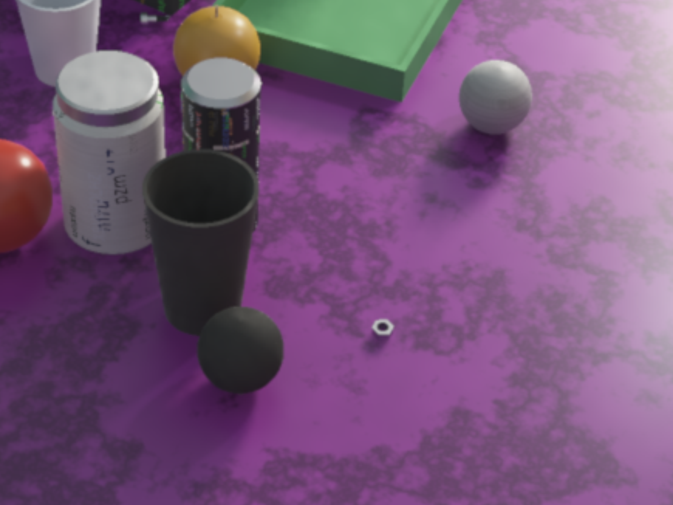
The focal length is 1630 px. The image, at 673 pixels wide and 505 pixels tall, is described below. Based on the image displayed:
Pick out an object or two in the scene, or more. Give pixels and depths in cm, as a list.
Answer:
- jar [107,147]: 108.1 cm
- cup [58,27]: 124.1 cm
- ball [495,96]: 123.3 cm

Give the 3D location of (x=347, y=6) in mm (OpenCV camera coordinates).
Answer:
(9, -209, 1383)

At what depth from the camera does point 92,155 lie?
1.09m

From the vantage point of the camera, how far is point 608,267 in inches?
46.09

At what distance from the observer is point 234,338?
1.03 m

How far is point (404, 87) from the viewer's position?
1.29 meters

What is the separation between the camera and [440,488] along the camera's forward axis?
1.02m

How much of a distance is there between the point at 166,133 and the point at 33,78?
12.8 cm

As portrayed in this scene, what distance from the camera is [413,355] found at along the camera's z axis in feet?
3.61

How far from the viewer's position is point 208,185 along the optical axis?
108.7 cm

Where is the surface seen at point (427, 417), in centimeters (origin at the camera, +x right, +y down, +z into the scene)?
(6.0, 10.7, 106.1)

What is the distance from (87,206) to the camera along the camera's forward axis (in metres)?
1.12
